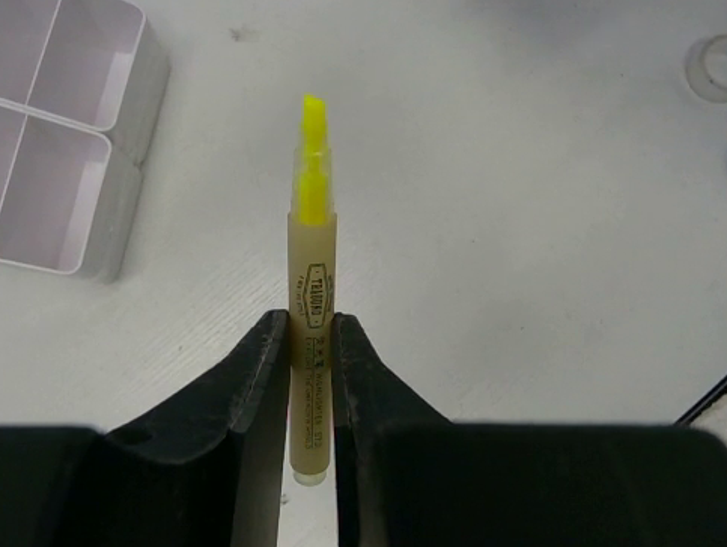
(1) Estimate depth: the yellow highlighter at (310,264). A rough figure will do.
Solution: It's roughly 129 millimetres from the lens.
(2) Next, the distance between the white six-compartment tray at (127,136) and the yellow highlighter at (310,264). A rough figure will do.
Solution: Around 327 millimetres.
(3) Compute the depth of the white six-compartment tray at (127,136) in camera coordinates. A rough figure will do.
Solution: About 402 millimetres.
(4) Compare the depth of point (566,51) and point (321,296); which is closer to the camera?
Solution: Point (321,296) is nearer.
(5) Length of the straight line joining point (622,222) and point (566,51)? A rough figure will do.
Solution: That's roughly 143 millimetres.
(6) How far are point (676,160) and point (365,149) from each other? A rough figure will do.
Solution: roughly 242 millimetres
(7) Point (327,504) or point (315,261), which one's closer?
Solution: Point (315,261) is closer to the camera.
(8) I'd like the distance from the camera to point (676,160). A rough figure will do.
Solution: Around 464 millimetres.
